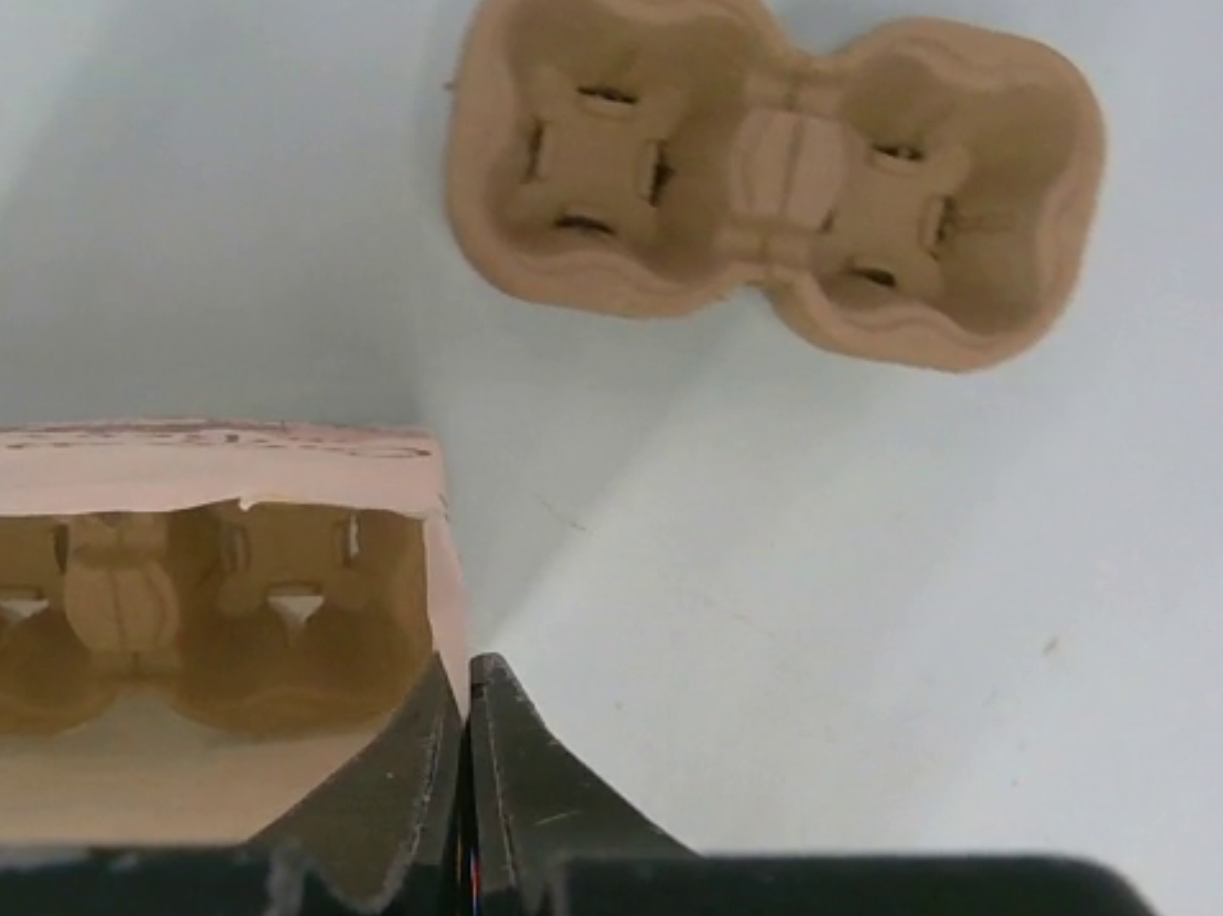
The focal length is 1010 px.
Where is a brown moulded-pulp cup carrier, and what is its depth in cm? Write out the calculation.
Pixel: (653, 157)
Opposite edges: (452, 105), (1090, 214)
Span in the image = sqrt((1090 - 452)^2 + (214 - 105)^2) = 647 px
Physical span ≈ 21.3 cm
Depth = focal length * physical span / span in the image = 1010 * 21.3 / 647 = 33.3 cm
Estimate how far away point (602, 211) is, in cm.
35.1
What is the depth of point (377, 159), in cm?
36.2
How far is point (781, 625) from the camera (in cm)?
40.9
